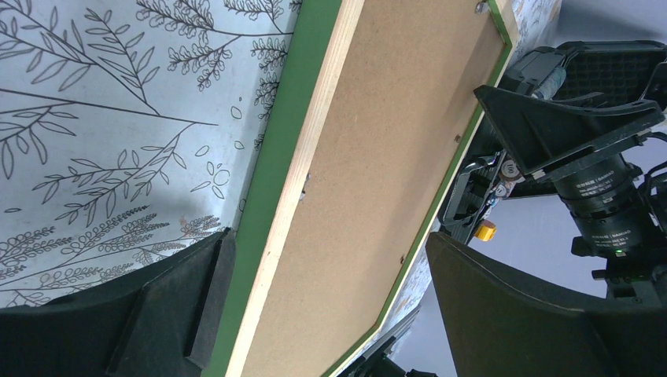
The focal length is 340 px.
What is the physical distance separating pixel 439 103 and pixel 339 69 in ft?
0.553

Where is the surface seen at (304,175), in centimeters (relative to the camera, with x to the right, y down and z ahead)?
(-1.5, -0.8, 16.3)

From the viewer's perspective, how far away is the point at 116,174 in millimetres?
110

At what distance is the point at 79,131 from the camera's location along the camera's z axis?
0.097 meters

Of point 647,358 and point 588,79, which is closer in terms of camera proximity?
point 647,358

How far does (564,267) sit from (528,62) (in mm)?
558

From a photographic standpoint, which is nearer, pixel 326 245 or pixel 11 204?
pixel 11 204

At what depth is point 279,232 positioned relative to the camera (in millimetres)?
168

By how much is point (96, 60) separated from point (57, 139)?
2.4 cm

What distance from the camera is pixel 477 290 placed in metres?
0.097

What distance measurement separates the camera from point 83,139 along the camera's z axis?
9.8 centimetres

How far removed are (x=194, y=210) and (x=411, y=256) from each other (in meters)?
0.360

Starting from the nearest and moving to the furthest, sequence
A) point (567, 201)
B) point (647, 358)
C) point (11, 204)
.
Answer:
1. point (647, 358)
2. point (11, 204)
3. point (567, 201)

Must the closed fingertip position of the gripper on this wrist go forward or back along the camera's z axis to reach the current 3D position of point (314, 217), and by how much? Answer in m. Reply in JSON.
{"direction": "forward", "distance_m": 0.057}

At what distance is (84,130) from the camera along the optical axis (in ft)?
0.320

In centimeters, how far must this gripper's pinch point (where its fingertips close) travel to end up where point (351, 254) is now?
14.4

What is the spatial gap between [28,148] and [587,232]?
409 millimetres

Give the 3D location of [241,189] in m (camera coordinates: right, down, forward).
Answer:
(-0.044, -0.001, 0.161)

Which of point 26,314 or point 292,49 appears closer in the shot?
point 26,314

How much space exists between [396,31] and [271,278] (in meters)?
0.152

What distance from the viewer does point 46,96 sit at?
0.285ft

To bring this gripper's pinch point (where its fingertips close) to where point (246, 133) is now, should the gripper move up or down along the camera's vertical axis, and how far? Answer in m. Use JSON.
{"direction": "up", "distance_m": 0.044}

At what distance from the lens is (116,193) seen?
11.3cm

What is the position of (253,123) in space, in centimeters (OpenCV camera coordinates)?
(-3.6, -3.0, 14.8)

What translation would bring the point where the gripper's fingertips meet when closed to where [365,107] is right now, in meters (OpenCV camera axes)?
(0.020, -0.068, 0.046)

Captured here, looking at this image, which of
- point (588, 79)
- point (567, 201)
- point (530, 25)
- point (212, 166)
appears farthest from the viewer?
point (588, 79)

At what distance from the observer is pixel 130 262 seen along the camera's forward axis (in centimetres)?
13.1
